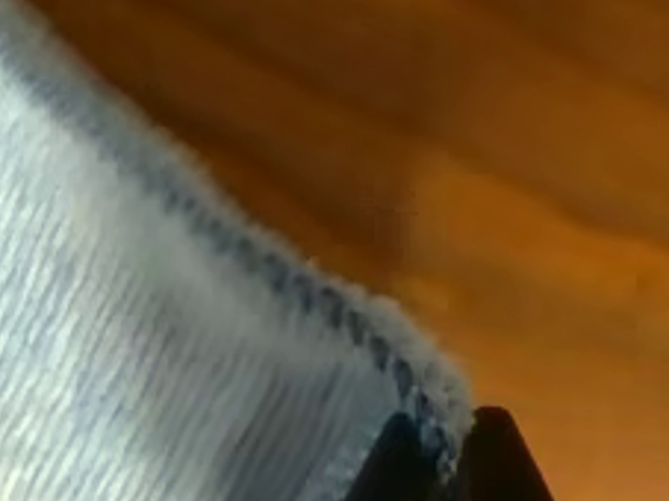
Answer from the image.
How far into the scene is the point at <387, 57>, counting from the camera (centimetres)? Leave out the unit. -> 15.2
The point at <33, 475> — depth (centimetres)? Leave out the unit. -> 14.4
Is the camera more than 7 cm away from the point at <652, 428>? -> Yes.
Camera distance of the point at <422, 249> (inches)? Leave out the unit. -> 6.3
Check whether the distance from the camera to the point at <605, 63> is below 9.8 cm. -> No.
